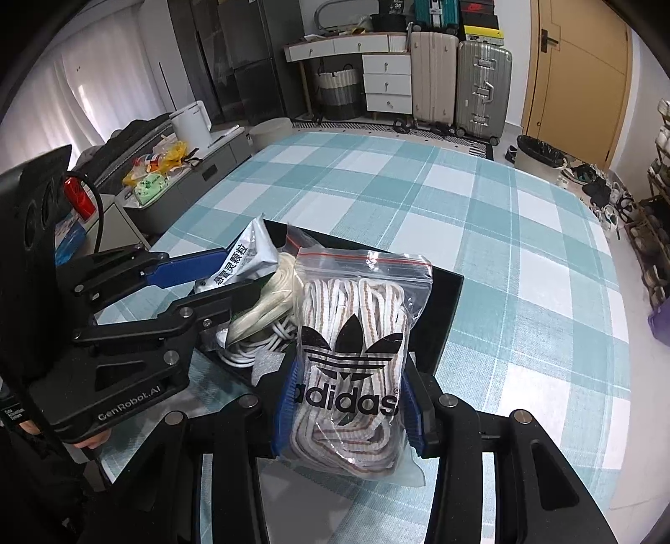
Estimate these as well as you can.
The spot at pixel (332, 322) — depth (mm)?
114 mm
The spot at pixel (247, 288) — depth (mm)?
136 mm
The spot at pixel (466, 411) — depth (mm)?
69 mm
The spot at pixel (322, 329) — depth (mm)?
113 mm
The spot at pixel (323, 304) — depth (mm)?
120 mm
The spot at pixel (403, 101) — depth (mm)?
1396 mm
